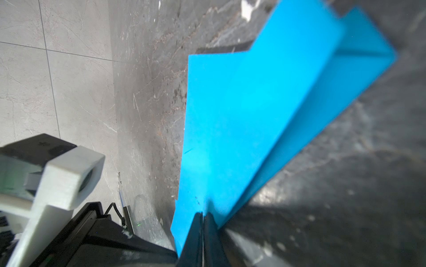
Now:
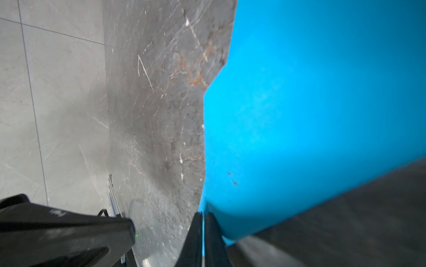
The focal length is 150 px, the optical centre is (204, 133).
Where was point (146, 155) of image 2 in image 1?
[139, 167]
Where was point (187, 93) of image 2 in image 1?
[156, 137]
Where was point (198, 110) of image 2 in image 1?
[160, 150]
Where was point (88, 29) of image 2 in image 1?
[99, 48]
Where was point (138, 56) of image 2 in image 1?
[133, 94]
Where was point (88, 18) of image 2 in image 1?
[99, 39]
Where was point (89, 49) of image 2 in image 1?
[100, 66]
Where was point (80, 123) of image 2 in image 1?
[93, 129]
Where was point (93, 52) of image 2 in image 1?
[104, 68]
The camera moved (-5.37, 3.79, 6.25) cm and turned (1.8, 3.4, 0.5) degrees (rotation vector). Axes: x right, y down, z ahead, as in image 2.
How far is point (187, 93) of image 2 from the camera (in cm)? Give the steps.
Same point in image 1: (156, 137)
Lens distortion: small
Corrected for the turn = (156, 137) rotated by (-1.8, -3.4, -0.5) degrees = (146, 142)
Disparity in y = 142 - 93 = 49 px
Pixels from centre = 142 - 133 = 9 px
Depth = (focal length * move down - pixels from centre * move ahead) / disparity = (150 * 3.79 - 9 * 6.25) / 49 = (568.5 - 56.25) / 49 = 512.25 / 49 = 10.5 cm
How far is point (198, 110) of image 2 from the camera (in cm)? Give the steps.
Same point in image 1: (160, 150)
Lens distortion: small
Corrected for the turn = (160, 150) rotated by (-1.8, -3.4, -0.5) degrees = (150, 156)
Disparity in x = 150 - 198 = -48 px
Pixels from centre = 150 - 204 = -54 px
Depth = (focal length * move right - pixels from centre * move ahead) / disparity = (150 * (-5.37) - (-54) * 6.25) / (-48) = (-805.5 - (-337.5)) / (-48) = -468 / (-48) = 9.8 cm
